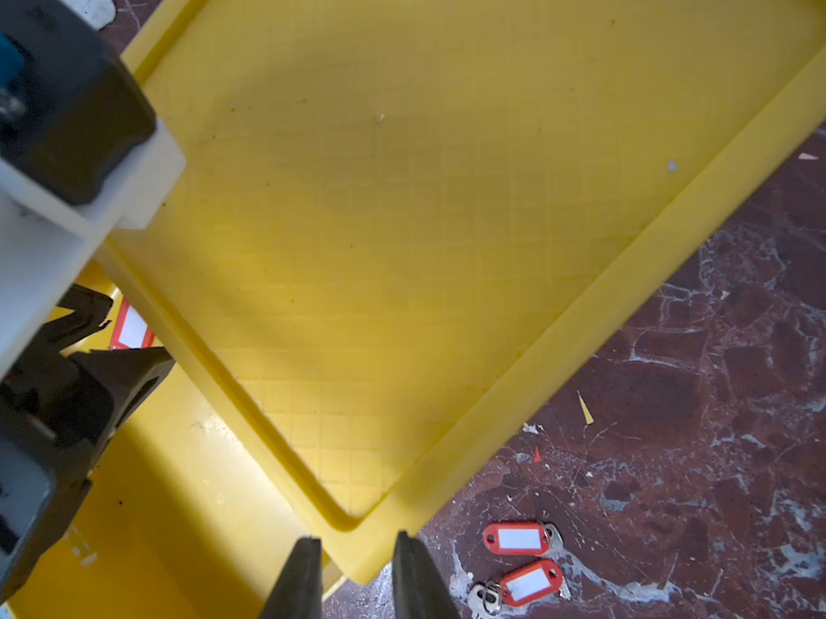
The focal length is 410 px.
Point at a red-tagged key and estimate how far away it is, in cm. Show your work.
Position in the image: (539, 580)
Endpoints: (502, 594), (561, 570)
Apparent size = √((561 − 502)² + (594 − 570)²) = 64 px
Real size ≈ 4.8 cm
Distance = focal length × real size ÷ apparent size = 410 × 4.8 ÷ 64 = 30.8 cm
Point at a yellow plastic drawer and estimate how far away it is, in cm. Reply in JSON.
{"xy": [471, 142], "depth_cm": 12.5}
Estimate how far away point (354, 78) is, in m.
0.134
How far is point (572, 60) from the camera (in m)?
0.119
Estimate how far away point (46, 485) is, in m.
0.101
